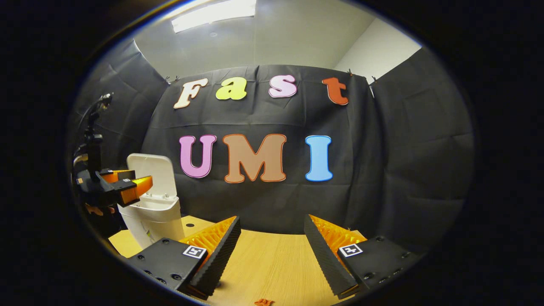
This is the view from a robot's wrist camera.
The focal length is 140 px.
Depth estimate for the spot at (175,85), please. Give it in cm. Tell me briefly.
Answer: The spot at (175,85) sits 96.1 cm from the camera.
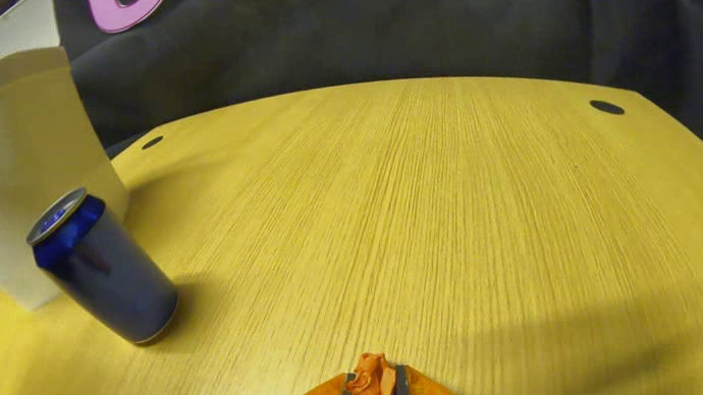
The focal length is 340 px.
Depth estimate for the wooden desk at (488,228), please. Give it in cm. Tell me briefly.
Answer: The wooden desk at (488,228) sits 21.4 cm from the camera.
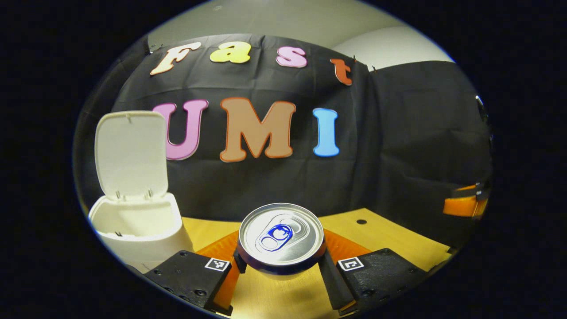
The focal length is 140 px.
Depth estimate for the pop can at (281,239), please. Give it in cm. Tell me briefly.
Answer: The pop can at (281,239) sits 8.9 cm from the camera.
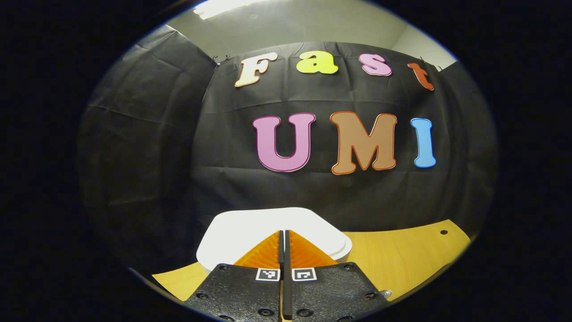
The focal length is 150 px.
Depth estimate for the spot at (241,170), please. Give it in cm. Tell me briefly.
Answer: The spot at (241,170) sits 71.8 cm from the camera.
